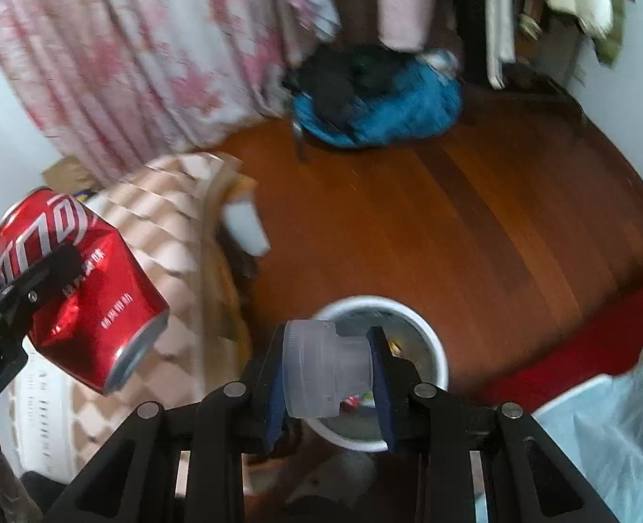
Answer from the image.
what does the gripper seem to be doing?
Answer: it looks like it's dropping a small clear plastic piece into a bin.
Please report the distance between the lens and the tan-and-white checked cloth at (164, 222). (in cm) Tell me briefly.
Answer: Roughly 40.6 cm.
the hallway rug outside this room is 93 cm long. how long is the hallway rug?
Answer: the hallway rug is 93 cm long.
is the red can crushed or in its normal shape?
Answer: dented and crumpled
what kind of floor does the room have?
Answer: it's a reddish-brown wood-look floor.
